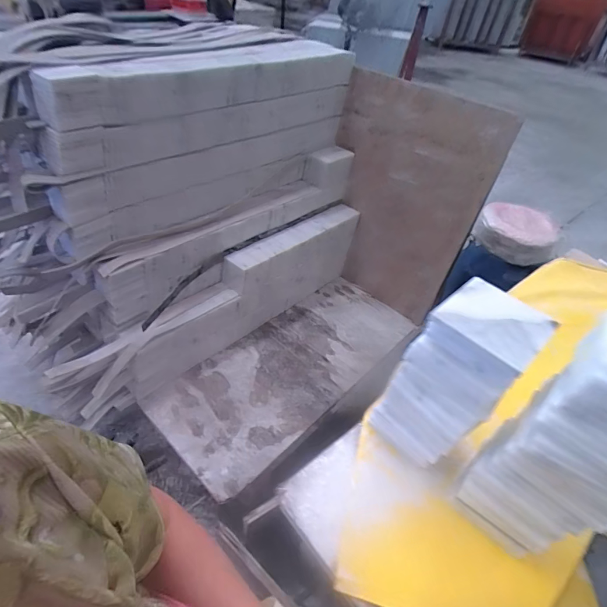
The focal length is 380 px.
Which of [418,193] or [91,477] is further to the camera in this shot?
[418,193]

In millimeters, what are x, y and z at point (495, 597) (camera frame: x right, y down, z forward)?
(228, 350, 449)

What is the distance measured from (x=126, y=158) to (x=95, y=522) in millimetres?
971

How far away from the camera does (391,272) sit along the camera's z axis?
156.6 centimetres

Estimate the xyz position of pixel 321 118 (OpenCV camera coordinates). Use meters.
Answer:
(0.071, -0.712, 1.457)

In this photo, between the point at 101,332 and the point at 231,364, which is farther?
the point at 231,364

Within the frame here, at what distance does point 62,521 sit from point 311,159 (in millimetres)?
1481

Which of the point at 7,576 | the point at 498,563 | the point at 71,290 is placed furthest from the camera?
the point at 71,290

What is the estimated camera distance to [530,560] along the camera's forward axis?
0.476m

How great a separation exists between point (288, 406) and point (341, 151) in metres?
1.032

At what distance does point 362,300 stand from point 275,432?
0.750 meters

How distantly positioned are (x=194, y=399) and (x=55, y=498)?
1.068 m

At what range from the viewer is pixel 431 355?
441 millimetres

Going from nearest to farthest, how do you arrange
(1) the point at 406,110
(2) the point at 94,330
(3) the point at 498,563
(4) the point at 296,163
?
1. (3) the point at 498,563
2. (2) the point at 94,330
3. (1) the point at 406,110
4. (4) the point at 296,163

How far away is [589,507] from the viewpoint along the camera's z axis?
0.359 m

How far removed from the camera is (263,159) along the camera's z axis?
4.422 feet

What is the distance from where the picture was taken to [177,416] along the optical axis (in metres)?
1.175

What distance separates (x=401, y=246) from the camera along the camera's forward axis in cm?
152.9

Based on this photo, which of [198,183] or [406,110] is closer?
[198,183]

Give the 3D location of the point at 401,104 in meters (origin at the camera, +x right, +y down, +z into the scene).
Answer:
(0.346, -0.706, 1.343)

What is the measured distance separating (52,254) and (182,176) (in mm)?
413

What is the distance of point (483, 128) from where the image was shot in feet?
3.911

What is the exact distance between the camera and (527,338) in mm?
389
